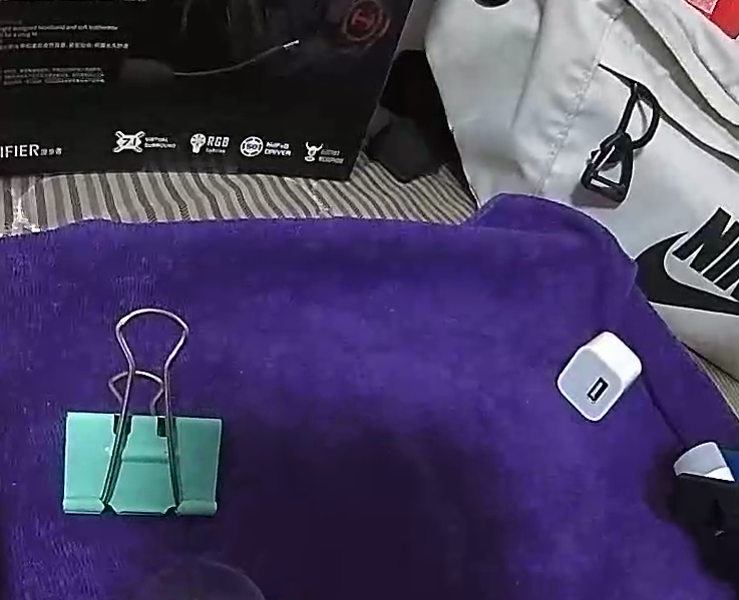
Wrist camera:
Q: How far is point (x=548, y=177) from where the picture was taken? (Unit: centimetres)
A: 32.4
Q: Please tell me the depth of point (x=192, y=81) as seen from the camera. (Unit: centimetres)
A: 27.2
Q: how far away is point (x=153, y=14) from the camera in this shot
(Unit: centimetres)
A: 24.2
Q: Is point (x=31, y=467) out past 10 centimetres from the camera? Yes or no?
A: yes
